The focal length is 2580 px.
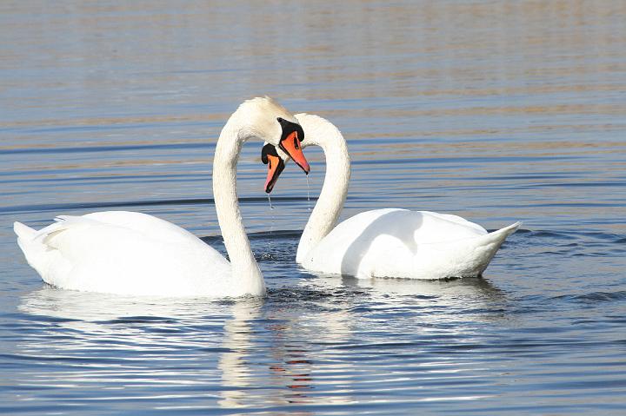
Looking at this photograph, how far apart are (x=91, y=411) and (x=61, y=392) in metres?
0.64

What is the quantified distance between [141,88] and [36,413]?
28292 mm

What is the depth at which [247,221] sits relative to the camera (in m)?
24.9

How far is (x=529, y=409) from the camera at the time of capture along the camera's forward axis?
42.8ft

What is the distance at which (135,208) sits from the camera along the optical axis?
2580 cm

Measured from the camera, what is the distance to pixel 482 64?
43594 millimetres

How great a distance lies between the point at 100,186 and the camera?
27953 mm

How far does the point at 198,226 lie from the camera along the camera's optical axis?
24.3m

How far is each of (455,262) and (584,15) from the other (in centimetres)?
4141

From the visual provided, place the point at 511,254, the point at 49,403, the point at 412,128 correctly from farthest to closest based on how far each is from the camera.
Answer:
the point at 412,128
the point at 511,254
the point at 49,403

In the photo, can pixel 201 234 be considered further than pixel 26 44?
No

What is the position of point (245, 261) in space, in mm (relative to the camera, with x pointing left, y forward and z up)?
(476, 18234, -381)

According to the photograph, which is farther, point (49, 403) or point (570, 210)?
point (570, 210)

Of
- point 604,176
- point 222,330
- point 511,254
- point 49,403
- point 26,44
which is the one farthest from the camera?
point 26,44

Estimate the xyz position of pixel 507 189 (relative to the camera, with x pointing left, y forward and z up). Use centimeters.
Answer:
(-197, 2609, 18)

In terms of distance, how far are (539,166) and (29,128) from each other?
370 inches

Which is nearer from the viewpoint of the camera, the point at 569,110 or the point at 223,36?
the point at 569,110

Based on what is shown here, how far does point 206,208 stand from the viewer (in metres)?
25.9

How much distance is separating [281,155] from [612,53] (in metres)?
25.4

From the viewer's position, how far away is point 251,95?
1490 inches

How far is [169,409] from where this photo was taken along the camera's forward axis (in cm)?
1334

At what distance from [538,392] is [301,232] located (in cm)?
1073

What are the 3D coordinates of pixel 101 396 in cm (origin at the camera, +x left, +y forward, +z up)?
(113, 1382, -101)
